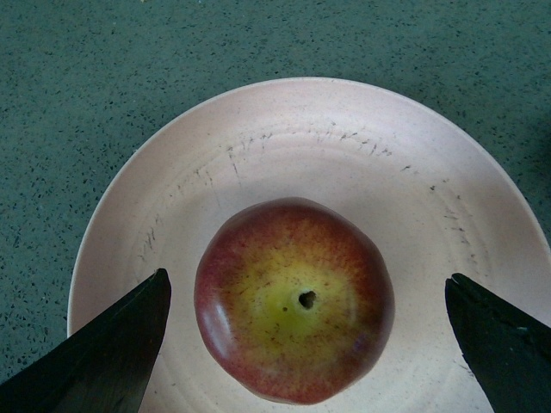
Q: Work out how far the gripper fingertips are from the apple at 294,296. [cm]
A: about 1.0 centimetres
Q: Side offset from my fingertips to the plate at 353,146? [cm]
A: 3.8 centimetres right
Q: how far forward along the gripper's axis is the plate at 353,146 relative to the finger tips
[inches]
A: about 4.6 inches
